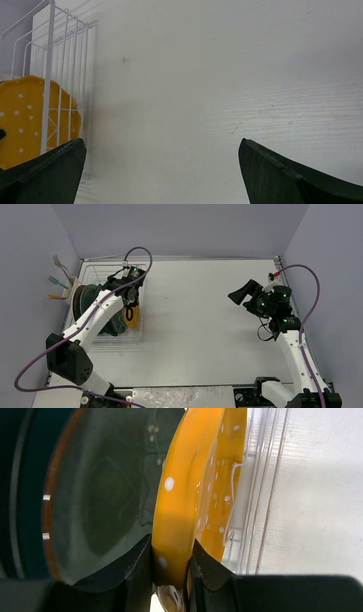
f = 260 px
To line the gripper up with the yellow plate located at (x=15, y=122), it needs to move 269 mm to the left.
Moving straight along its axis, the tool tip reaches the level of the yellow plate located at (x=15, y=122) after 207 mm.
